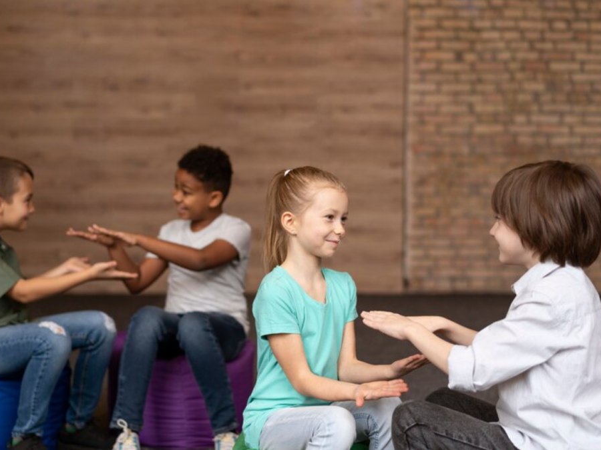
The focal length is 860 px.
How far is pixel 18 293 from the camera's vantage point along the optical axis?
2.74 m

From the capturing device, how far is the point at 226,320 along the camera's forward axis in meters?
3.04

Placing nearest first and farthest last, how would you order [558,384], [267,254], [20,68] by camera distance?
[558,384] → [267,254] → [20,68]

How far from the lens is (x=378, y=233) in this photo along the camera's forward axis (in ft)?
21.1

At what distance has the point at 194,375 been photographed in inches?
112

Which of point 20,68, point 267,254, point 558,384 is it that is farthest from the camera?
point 20,68

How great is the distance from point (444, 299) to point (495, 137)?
1.26 meters

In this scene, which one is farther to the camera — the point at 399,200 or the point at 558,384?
the point at 399,200

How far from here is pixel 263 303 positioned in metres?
2.06

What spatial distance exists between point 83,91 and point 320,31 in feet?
5.81

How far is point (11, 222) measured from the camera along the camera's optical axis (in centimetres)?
289

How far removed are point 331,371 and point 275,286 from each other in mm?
261

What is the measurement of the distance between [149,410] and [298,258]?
114cm

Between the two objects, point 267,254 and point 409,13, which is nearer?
point 267,254

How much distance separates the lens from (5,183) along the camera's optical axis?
288cm

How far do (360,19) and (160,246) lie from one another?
3.75 m

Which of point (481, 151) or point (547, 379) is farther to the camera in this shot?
point (481, 151)

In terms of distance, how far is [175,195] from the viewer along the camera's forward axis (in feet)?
10.4

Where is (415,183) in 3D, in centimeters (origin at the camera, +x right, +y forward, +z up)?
(85, 639, 31)

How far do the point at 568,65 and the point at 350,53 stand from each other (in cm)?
162

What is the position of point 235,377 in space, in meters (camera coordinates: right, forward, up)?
(-0.23, 2.99, -0.53)

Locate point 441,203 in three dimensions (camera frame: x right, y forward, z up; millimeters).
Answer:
(1044, 6414, 159)

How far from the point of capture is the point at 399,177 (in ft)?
21.1
